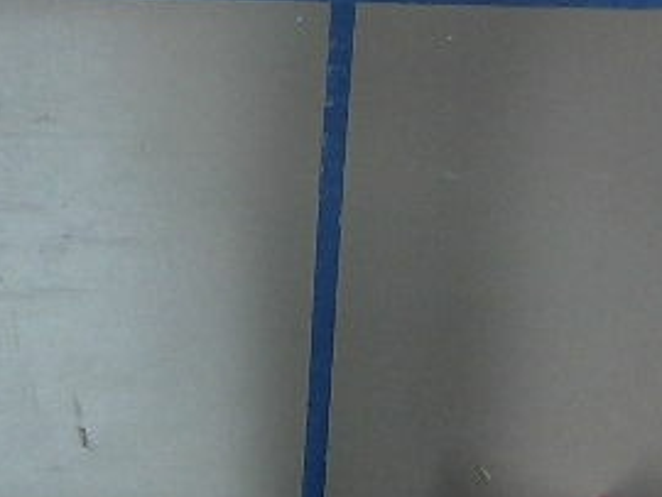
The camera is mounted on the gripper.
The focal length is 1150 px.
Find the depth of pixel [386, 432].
Its depth is about 508 mm.
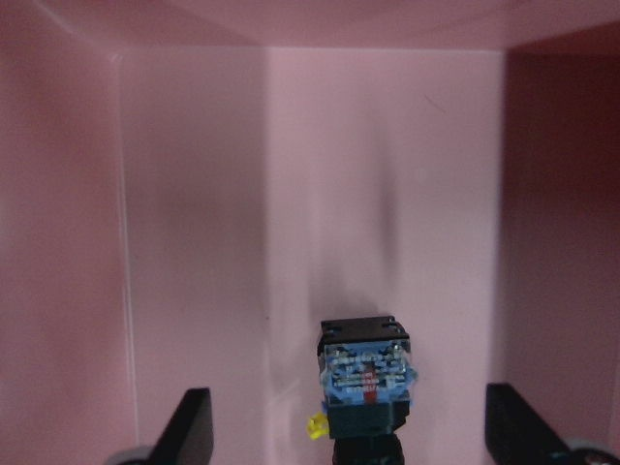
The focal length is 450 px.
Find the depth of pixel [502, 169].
Its depth is about 183 mm.
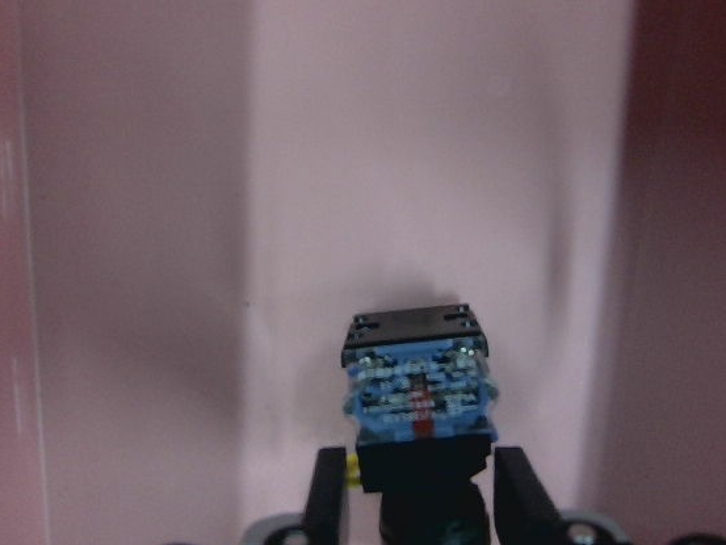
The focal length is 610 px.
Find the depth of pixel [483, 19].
Its depth is about 157 mm.
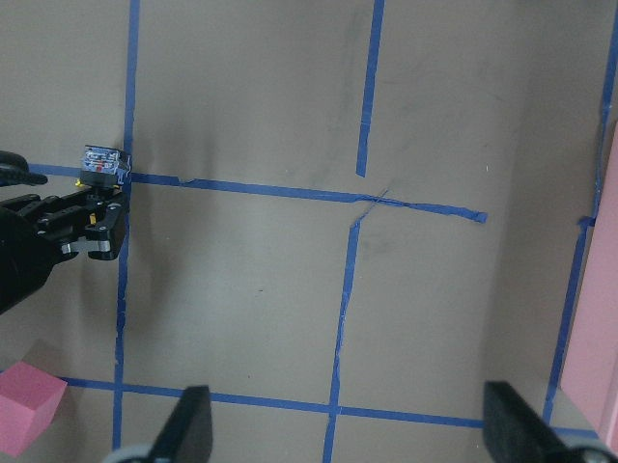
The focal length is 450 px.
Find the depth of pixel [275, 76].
Its depth is about 450 mm.
